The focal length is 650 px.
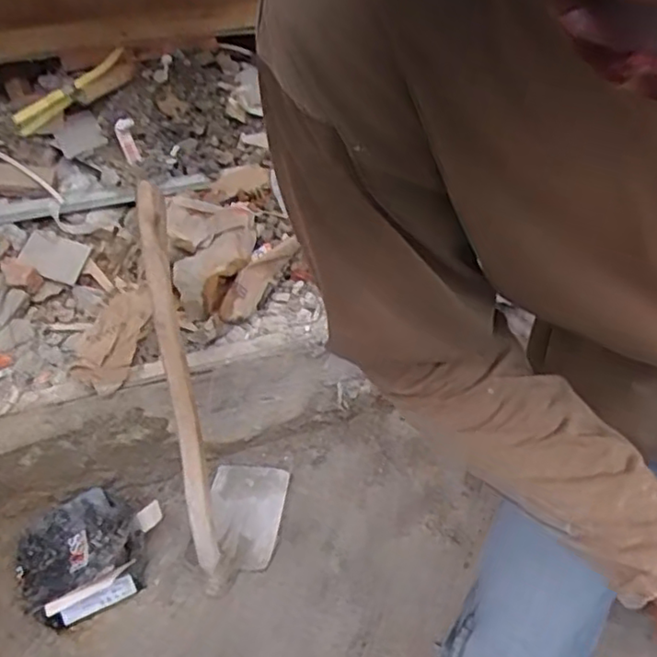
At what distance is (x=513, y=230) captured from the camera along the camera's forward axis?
29.4 cm

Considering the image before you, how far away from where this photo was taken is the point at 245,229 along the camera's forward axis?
1.290 meters

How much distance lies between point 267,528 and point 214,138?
80.6 centimetres

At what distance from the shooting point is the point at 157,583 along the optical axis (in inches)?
47.35

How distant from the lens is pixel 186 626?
1146mm

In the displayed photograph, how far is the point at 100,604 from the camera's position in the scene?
1.153 metres

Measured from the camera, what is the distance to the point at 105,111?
1.316 meters

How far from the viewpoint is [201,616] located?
1.157 m

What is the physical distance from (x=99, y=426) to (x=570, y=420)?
0.998 m

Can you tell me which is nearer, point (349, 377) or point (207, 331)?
point (207, 331)

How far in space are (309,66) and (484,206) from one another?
9.3cm

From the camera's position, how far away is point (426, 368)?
41.3 centimetres

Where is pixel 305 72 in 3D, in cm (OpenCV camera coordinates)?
(-0.9, -10.1, 25.6)

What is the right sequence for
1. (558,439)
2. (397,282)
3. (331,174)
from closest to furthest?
1. (331,174)
2. (397,282)
3. (558,439)

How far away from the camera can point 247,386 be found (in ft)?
4.143

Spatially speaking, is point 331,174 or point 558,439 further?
point 558,439

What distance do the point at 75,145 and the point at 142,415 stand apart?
0.565 m

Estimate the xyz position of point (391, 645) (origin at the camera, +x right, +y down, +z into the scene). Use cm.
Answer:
(10.8, 54.5, 111.3)

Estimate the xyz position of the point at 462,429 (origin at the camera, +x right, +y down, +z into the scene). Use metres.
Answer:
(0.085, 0.064, 0.410)

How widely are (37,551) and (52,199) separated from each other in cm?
66.0

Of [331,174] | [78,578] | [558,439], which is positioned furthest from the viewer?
[78,578]

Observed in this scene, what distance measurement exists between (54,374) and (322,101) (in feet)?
3.475
